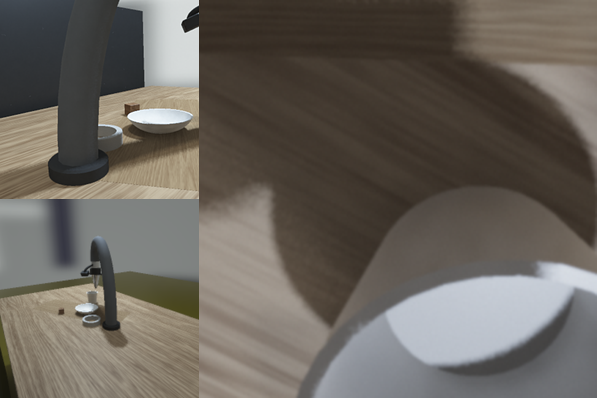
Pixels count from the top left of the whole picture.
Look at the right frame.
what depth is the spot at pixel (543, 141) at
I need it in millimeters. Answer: That's 221 millimeters.
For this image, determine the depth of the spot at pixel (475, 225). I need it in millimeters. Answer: It's 178 millimeters away.
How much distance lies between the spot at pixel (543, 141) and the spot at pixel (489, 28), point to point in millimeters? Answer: That's roughly 30 millimeters.
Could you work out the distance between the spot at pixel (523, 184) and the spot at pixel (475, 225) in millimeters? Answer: Straight line: 50 millimeters.
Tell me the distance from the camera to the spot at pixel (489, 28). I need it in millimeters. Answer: About 212 millimeters.
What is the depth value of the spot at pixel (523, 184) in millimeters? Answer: The spot at pixel (523, 184) sits about 225 millimeters away.
